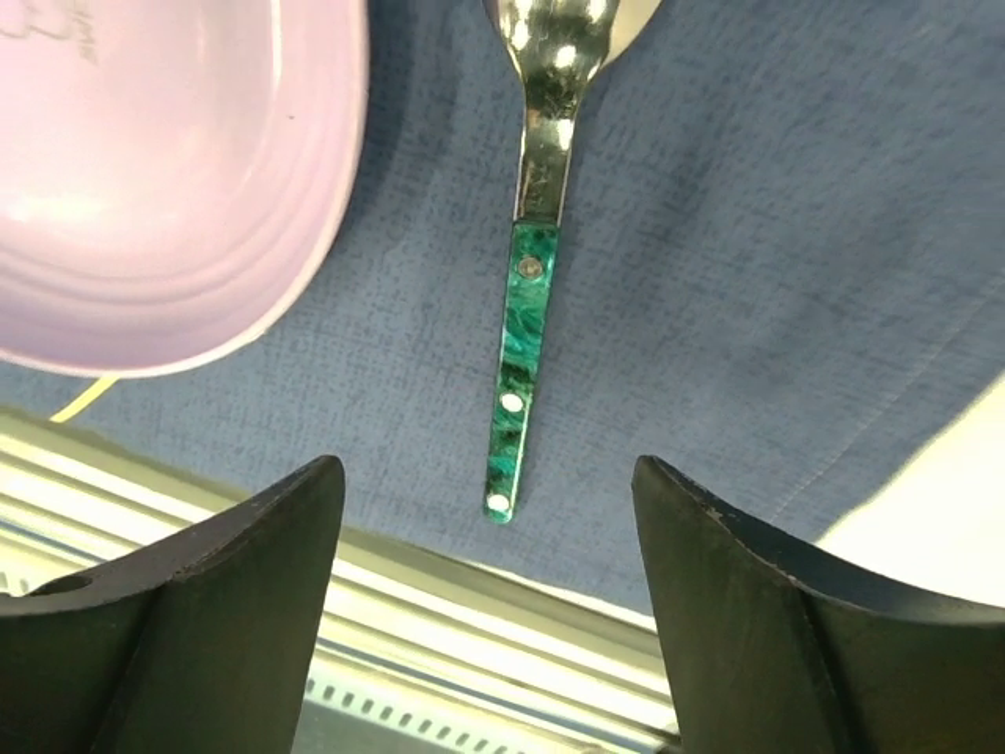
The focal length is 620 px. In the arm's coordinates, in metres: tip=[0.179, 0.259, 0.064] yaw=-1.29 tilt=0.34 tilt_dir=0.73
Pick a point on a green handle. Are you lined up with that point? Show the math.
Green handle: pixel (523, 346)
Where the gripper would land: (510, 374)
Error right in the image ≈ 0.004 m
Error up in the image ≈ 0.010 m
Image right, in the arm's axes = (cos(yaw), sin(yaw)) = (cos(-1.29), sin(-1.29)) = (0.277, -0.961)
Image up, in the arm's axes = (-sin(yaw), cos(yaw)) = (0.961, 0.277)
Move = error right × image right + error up × image up = 0.004 × (0.277, -0.961) + 0.010 × (0.961, 0.277) = (0.011, -0.001) m
New position = tip + move = (0.179, 0.259) + (0.011, -0.001) = (0.190, 0.258) m
Distance to move = √(0.011² + (-0.001)²) = 0.011 m
Lined up (within 0.02 m)? 0.011 < 0.02, so yes
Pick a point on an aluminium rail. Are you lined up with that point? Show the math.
Aluminium rail: pixel (471, 629)
Where the gripper would land: (510, 374)
Error right in the image ≈ -0.017 m
Error up in the image ≈ -0.149 m
Image right, in the arm's axes = (cos(yaw), sin(yaw)) = (cos(-1.29), sin(-1.29)) = (0.277, -0.961)
Image up, in the arm's axes = (-sin(yaw), cos(yaw)) = (0.961, 0.277)
Move = error right × image right + error up × image up = -0.017 × (0.277, -0.961) + (-0.149) × (0.961, 0.277) = (-0.148, -0.025) m
New position = tip + move = (0.179, 0.259) + (-0.148, -0.025) = (0.031, 0.234) m
Distance to move = √((-0.148)² + (-0.025)²) = 0.150 m
Lined up (within 0.02 m)? 0.150 ≥ 0.02, so no
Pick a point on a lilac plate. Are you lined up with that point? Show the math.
Lilac plate: pixel (157, 173)
Where the gripper would land: (510, 374)
Error right in the image ≈ -0.098 m
Error up in the image ≈ 0.054 m
Image right, in the arm's axes = (cos(yaw), sin(yaw)) = (cos(-1.29), sin(-1.29)) = (0.277, -0.961)
Image up, in the arm's axes = (-sin(yaw), cos(yaw)) = (0.961, 0.277)
Move = error right × image right + error up × image up = -0.098 × (0.277, -0.961) + 0.054 × (0.961, 0.277) = (0.025, 0.109) m
New position = tip + move = (0.179, 0.259) + (0.025, 0.109) = (0.204, 0.368) m
Distance to move = √(0.025² + 0.109²) = 0.112 m
Lined up (within 0.02 m)? 0.112 ≥ 0.02, so no
